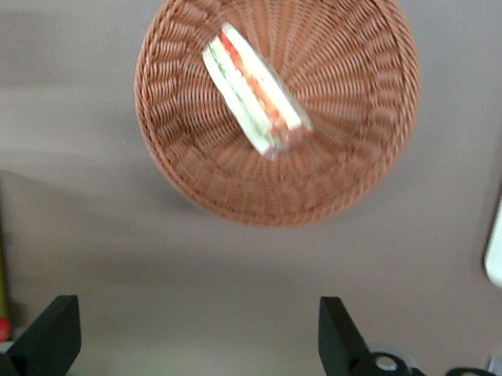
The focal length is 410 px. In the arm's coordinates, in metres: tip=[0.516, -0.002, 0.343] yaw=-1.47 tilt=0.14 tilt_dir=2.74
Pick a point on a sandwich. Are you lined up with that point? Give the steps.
Sandwich: pixel (251, 103)
Spot straight below the gripper: (239, 136)
Gap right in the picture ≈ 0.016 m
Gap up in the picture ≈ 0.050 m
Picture right, in the arm's axes = (cos(yaw), sin(yaw)) = (cos(-1.47), sin(-1.47)) = (0.101, -0.995)
Picture up, in the arm's axes = (-sin(yaw), cos(yaw)) = (0.995, 0.101)
Move = gap right * picture right + gap up * picture up = 0.016 * (0.101, -0.995) + 0.050 * (0.995, 0.101) = (0.051, -0.011) m
Target = tip + move = (0.516, -0.002) + (0.051, -0.011) = (0.567, -0.013) m
Length of the move = sqrt(0.051^2 + (-0.011)^2) = 0.052 m
Lined up (within 0.02 m)? 0.052 >= 0.02, so no
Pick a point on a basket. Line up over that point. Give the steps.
Basket: pixel (356, 155)
Spot straight below the gripper: (239, 136)
Gap right in the picture ≈ 0.134 m
Gap up in the picture ≈ -0.020 m
Picture right, in the arm's axes = (cos(yaw), sin(yaw)) = (cos(-1.47), sin(-1.47)) = (0.101, -0.995)
Picture up, in the arm's axes = (-sin(yaw), cos(yaw)) = (0.995, 0.101)
Move = gap right * picture right + gap up * picture up = 0.134 * (0.101, -0.995) + (-0.020) * (0.995, 0.101) = (-0.006, -0.135) m
Target = tip + move = (0.516, -0.002) + (-0.006, -0.135) = (0.510, -0.137) m
Length of the move = sqrt((-0.006)^2 + (-0.135)^2) = 0.135 m
Lined up already (within 0.02 m)? 0.135 >= 0.02, so no
